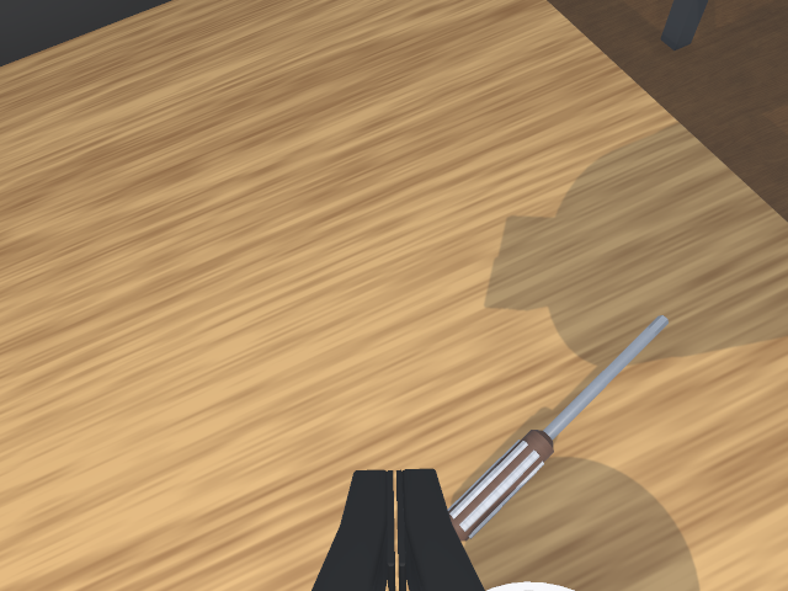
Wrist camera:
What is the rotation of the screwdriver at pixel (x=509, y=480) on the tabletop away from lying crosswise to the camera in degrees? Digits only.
41
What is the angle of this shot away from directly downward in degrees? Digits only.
30
